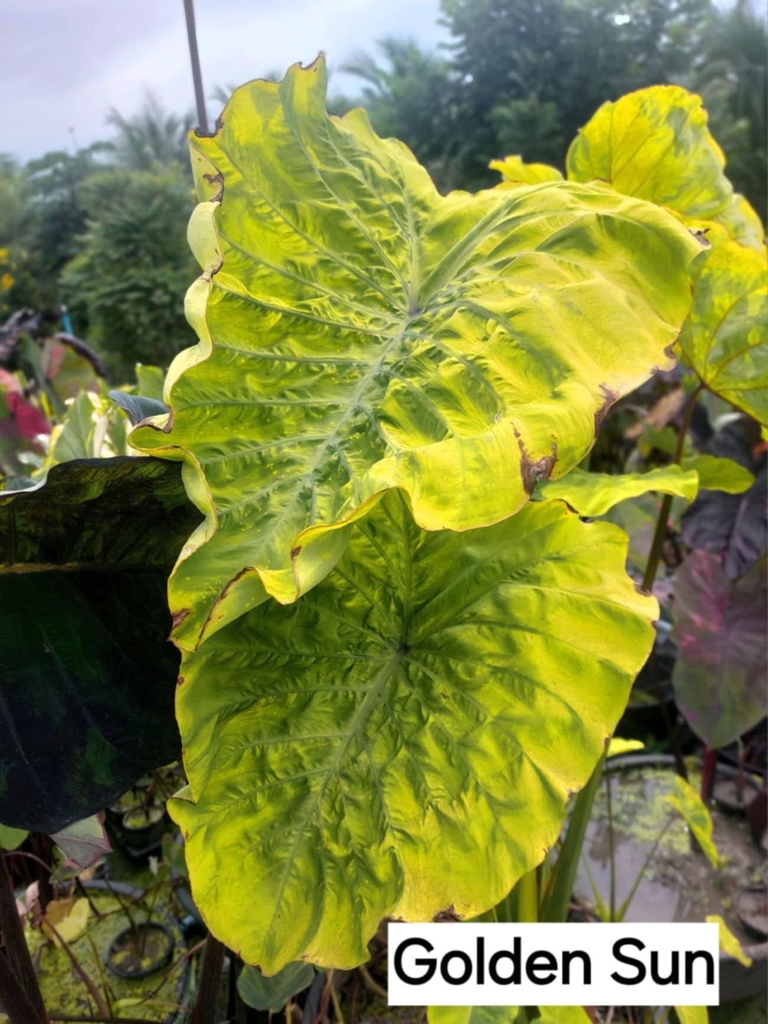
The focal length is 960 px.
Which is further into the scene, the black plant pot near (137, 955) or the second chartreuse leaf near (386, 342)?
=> the black plant pot
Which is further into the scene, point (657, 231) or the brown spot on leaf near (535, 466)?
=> point (657, 231)
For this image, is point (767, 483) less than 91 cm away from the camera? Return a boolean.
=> False
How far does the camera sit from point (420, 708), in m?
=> 0.93 m from the camera.
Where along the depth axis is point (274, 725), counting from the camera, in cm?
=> Estimated at 90 cm.
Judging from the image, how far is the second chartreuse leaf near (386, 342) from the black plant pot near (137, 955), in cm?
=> About 119 cm apart.
